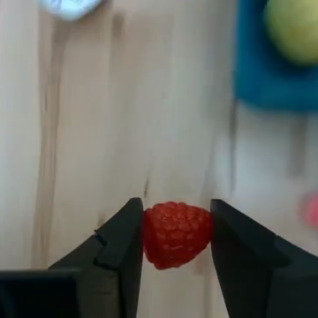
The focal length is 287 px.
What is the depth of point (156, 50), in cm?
20.8
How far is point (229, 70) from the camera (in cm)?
20.1
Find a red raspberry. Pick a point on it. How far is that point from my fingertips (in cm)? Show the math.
Where the fingertips would meet: pixel (175, 212), depth ≈ 11.0 cm
Red raspberry: pixel (175, 233), depth ≈ 10.2 cm
Forward = object depth − fingertip depth = 10.2 − 11.0 = -0.8 cm
Right of the fingertips ≈ -0.1 cm
Down from the fingertips ≈ 0.6 cm
Straight-line distance = √(forward² + right² + down²) = √((-0.8)² + (-0.1)² + 0.6²) = 1.0 cm
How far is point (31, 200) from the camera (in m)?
0.207
